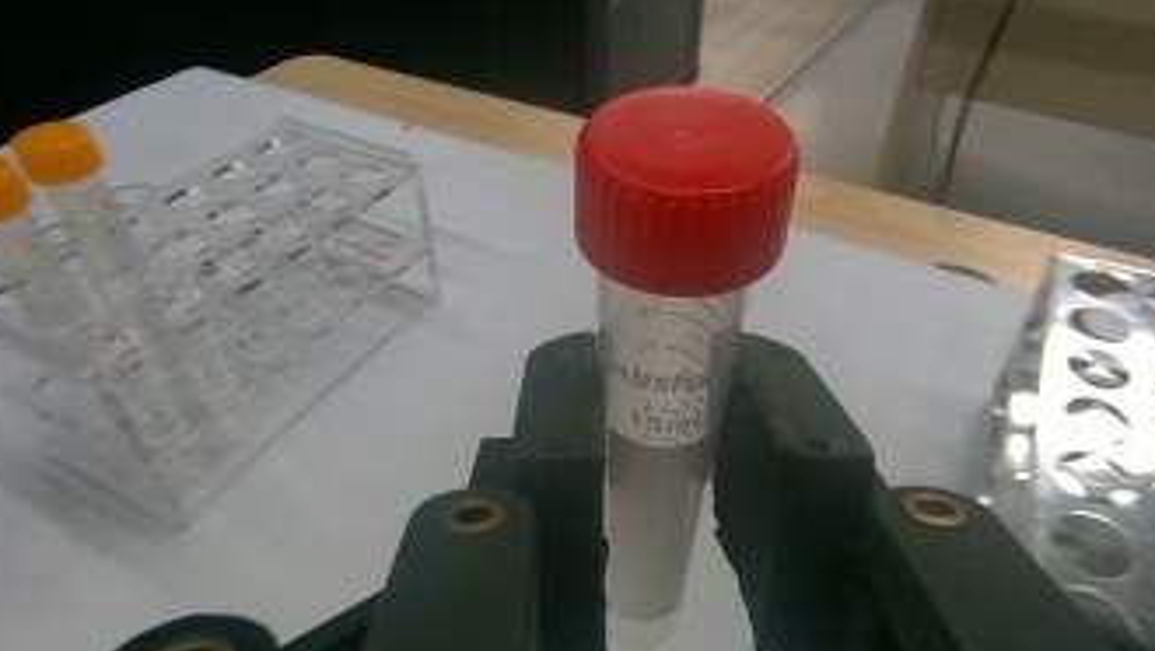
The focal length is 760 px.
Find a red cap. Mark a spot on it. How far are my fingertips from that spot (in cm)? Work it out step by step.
Where the fingertips would meet: at (664, 450), depth ≈ 11.2 cm
Red cap: at (684, 152), depth ≈ 6.1 cm
Ahead = object depth − fingertip depth = 6.1 − 11.2 = -5.1 cm
Right of the fingertips ≈ -0.2 cm
Down from the fingertips ≈ -2.7 cm
Straight-line distance = √(ahead² + right² + down²) = √((-5.1)² + (-0.2)² + (-2.7)²) = 5.8 cm
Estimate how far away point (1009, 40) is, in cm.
125.5
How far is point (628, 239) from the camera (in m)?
0.061
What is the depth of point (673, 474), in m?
0.091
